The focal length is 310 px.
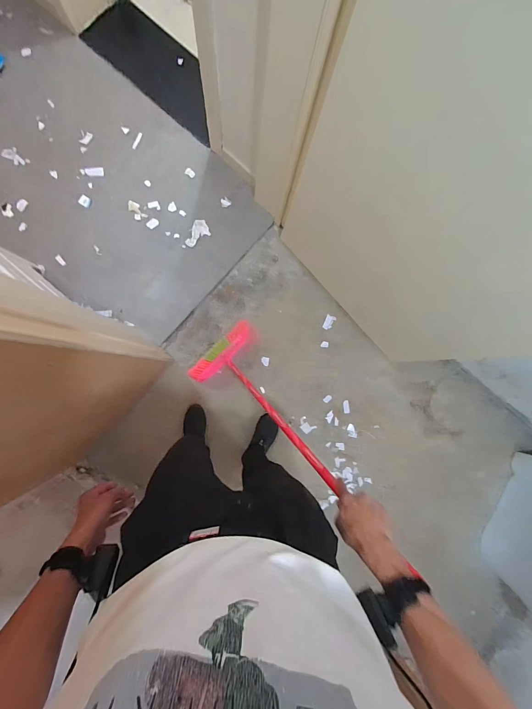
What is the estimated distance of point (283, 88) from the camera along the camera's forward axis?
32.60 inches

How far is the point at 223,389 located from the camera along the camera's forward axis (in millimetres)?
1425

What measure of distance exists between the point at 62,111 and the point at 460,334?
195.8cm

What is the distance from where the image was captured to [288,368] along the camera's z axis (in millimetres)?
1454

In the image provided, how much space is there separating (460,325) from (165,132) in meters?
1.49

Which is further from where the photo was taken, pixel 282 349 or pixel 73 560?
pixel 282 349

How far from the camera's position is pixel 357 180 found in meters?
1.22

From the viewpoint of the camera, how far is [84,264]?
139.3 cm

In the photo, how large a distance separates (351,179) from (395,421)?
108.6cm

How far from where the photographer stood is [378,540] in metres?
0.50

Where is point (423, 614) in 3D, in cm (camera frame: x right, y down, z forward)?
(20.3, 33.6, 40.4)

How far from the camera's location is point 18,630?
36.5 cm

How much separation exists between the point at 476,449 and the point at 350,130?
1.57m

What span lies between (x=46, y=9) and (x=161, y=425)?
77.35 inches

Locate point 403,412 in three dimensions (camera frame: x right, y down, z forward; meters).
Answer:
(0.661, 0.281, 1.505)

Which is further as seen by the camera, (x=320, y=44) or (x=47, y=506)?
(x=47, y=506)

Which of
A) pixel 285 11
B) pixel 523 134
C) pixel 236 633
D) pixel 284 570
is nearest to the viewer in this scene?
pixel 236 633

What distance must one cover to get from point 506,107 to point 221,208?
103.8 centimetres

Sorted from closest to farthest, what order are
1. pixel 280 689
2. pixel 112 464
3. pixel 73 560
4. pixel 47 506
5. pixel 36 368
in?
1. pixel 280 689
2. pixel 73 560
3. pixel 36 368
4. pixel 47 506
5. pixel 112 464

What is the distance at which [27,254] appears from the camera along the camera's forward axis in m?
1.33

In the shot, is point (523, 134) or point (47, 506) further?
point (47, 506)

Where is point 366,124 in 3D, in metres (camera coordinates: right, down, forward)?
(0.348, -0.800, 1.087)

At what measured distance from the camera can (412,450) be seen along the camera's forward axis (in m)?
1.52
